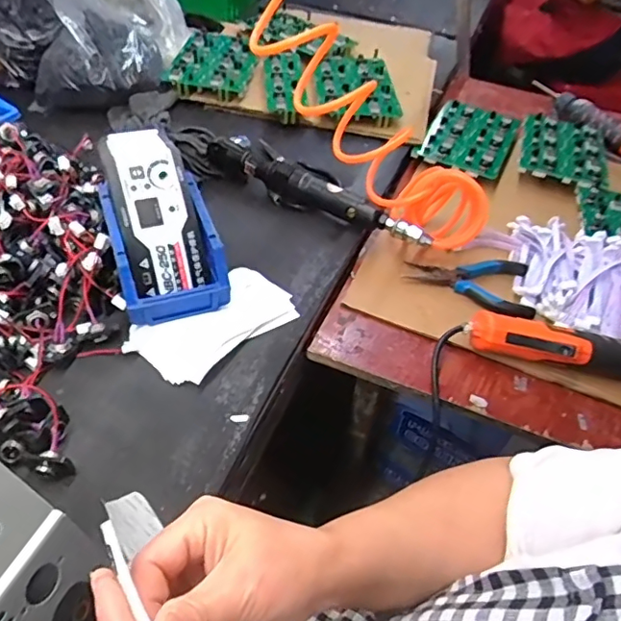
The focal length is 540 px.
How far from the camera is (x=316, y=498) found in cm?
115.8

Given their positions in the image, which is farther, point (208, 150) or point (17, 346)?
point (208, 150)

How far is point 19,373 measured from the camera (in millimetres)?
481

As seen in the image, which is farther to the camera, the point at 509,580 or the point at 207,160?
the point at 207,160

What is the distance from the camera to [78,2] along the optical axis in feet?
2.624

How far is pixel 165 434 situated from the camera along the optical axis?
0.457 m

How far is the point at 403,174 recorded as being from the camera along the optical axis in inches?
33.99

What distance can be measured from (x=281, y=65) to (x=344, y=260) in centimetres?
47.3

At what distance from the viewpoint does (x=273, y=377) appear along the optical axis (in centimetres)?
51.0

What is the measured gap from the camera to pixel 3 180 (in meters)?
0.531

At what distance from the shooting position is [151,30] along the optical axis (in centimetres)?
93.8

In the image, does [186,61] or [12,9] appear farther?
[186,61]

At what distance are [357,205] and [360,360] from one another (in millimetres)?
201

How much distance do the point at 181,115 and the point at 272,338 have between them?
1.644ft

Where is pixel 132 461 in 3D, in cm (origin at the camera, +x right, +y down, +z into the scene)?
(-14.5, 12.3, 43.8)

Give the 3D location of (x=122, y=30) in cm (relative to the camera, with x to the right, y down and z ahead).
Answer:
(-28.8, -42.9, 82.6)

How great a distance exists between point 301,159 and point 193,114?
22.7 centimetres

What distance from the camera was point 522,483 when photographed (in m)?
0.373

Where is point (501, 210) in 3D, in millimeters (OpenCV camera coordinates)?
(329, -173, 929)

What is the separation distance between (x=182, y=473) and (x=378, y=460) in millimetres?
705

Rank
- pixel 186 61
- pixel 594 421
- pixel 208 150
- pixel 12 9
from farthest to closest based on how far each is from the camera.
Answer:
pixel 186 61, pixel 12 9, pixel 208 150, pixel 594 421

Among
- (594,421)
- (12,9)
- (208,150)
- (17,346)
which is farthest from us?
(12,9)

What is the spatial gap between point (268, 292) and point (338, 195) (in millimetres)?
169
